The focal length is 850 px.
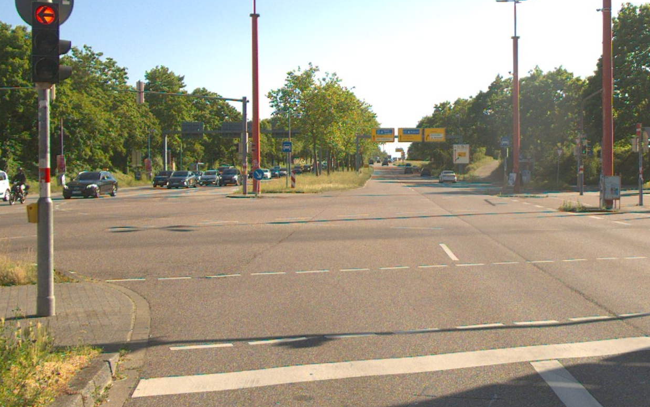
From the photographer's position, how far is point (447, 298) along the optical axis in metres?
10.3

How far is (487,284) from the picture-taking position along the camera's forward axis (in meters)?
11.5

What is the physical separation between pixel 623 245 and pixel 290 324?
10877 millimetres

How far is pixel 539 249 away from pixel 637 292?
19.0ft

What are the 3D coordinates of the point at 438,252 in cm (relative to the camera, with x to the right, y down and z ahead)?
(211, 88, 1568)

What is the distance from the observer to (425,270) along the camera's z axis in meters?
13.2

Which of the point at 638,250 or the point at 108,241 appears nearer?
the point at 638,250

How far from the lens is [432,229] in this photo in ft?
70.4

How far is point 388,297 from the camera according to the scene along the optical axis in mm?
10566

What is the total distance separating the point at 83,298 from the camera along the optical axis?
1058 cm

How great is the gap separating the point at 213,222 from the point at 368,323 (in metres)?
16.3

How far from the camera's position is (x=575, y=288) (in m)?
11.2

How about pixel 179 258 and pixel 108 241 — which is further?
pixel 108 241

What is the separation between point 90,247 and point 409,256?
632cm

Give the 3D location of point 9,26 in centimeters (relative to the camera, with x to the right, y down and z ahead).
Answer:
(-2459, -1322, 6811)

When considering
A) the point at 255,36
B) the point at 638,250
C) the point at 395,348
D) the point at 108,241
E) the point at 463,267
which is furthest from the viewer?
the point at 255,36

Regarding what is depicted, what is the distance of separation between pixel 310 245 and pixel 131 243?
3729mm

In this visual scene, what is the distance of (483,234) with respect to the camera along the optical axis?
19750 mm

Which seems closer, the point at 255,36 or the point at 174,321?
the point at 174,321

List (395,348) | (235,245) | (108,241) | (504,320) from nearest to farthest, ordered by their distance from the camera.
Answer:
(395,348)
(504,320)
(235,245)
(108,241)

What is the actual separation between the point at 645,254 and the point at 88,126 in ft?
228

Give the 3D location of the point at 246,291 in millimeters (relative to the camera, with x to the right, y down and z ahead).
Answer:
(-996, 1078, 11018)

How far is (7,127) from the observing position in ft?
233
